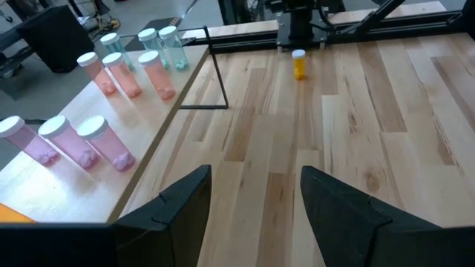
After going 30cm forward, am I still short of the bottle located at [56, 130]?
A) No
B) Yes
A) No
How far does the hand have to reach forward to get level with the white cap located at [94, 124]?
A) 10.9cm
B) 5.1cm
A) 10.9cm
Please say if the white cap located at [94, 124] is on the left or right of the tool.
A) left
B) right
A) left
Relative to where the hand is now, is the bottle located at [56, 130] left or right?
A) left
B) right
A) left
